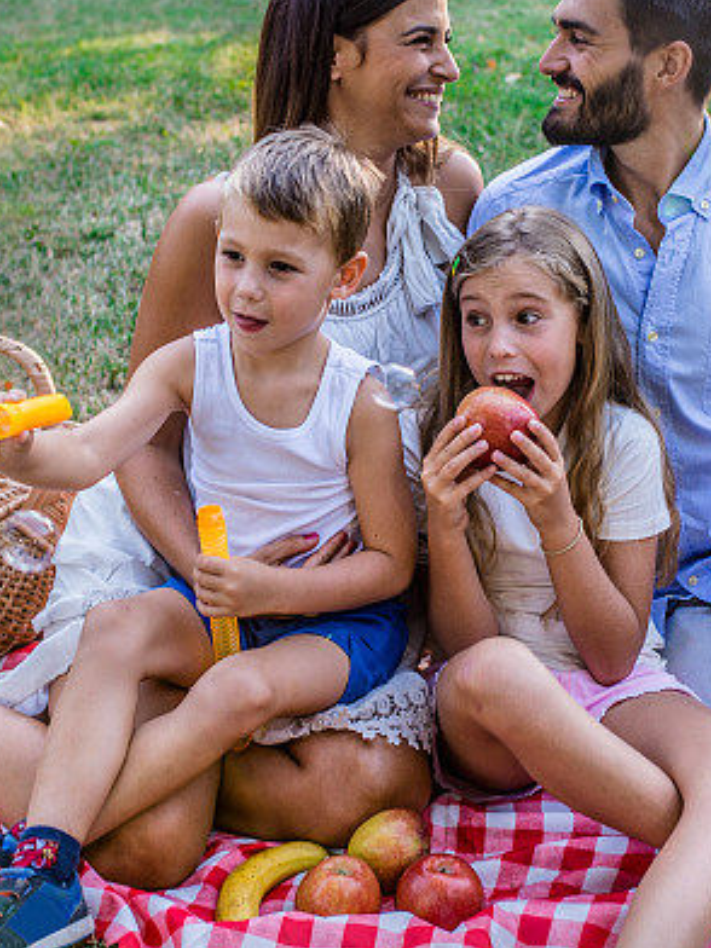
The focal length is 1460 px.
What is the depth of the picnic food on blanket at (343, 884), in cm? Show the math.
Endpoints: (295, 895), (382, 895)
Real span ≈ 17.2 cm
Apparent span = 382 - 295 = 87 px
Distance = focal length × real span / apparent span = 1460 × 17.2 / 87 = 288.6 cm
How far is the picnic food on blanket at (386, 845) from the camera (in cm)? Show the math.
Endpoints: (367, 865), (418, 815)
Real span ≈ 14.8 cm
Apparent span = √((418 - 367)² + (865 - 815)²) = 71 px
Distance = focal length × real span / apparent span = 1460 × 14.8 / 71 = 304.3 cm
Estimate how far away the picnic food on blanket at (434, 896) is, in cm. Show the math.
Endpoints: (394, 893), (484, 893)
Real span ≈ 17.7 cm
Apparent span = 484 - 394 = 90 px
Distance = focal length × real span / apparent span = 1460 × 17.7 / 90 = 287.1 cm
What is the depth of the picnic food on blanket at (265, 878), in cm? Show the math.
Endpoints: (217, 921), (309, 842)
Real span ≈ 24.5 cm
Apparent span = √((309 - 217)² + (921 - 842)²) = 121 px
Distance = focal length × real span / apparent span = 1460 × 24.5 / 121 = 295.6 cm
